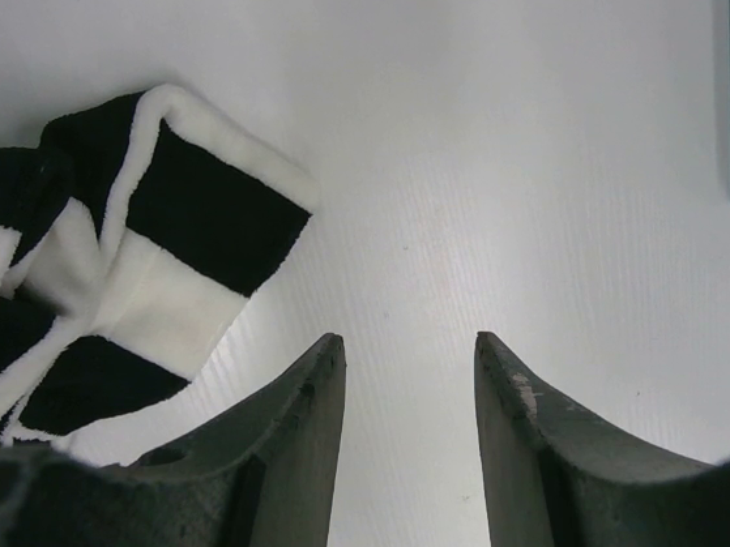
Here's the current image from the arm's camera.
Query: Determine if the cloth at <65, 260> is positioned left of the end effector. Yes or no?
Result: Yes
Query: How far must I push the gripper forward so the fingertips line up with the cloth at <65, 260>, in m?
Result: About 0.074 meters
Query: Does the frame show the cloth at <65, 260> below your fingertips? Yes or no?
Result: No
